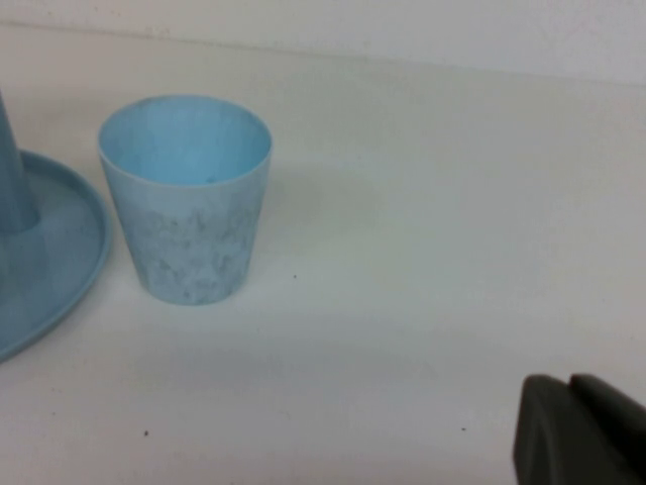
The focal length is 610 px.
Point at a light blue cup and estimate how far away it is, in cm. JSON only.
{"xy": [189, 197], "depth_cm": 25.5}
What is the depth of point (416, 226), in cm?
39.5
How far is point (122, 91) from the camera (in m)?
0.486
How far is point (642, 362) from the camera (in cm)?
33.1
